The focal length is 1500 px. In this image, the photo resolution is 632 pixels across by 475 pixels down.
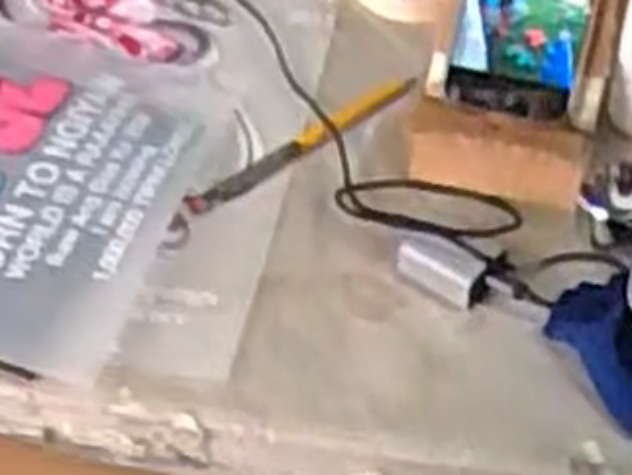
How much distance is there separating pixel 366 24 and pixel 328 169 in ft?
0.533

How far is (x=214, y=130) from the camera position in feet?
3.150

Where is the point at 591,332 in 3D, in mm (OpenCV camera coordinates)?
(150, 52, 825)

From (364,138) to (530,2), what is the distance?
5.61 inches

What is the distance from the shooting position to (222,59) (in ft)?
3.385

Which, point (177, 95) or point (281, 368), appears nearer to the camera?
point (281, 368)

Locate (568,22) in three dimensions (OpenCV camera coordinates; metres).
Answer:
(0.154, -0.132, 0.917)

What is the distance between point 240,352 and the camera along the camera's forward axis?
80.2cm

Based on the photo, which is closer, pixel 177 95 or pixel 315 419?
pixel 315 419

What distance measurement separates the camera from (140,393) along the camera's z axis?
79.9 centimetres

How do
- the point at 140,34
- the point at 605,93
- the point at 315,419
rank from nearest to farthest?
the point at 315,419
the point at 605,93
the point at 140,34

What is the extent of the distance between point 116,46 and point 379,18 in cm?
18.7

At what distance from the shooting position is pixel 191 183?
0.908 meters

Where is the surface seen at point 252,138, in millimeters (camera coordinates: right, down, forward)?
(-41, -64, 960)

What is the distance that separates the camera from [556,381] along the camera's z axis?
0.817 m

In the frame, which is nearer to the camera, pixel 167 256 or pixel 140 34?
pixel 167 256

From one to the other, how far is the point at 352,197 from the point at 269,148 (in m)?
0.071

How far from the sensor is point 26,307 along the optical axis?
2.717 feet

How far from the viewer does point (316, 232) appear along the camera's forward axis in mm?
890

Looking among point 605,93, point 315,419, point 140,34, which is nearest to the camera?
point 315,419

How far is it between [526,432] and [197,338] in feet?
0.609

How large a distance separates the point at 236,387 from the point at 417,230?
144 millimetres

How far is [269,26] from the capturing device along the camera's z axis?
105.2 centimetres
